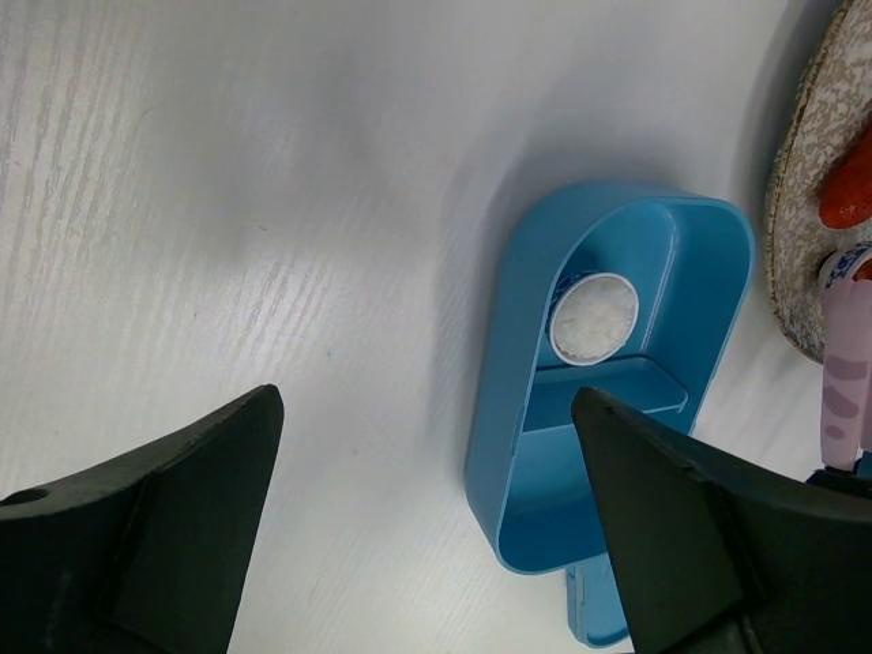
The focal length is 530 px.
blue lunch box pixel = x=489, y=410
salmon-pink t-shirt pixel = Not found
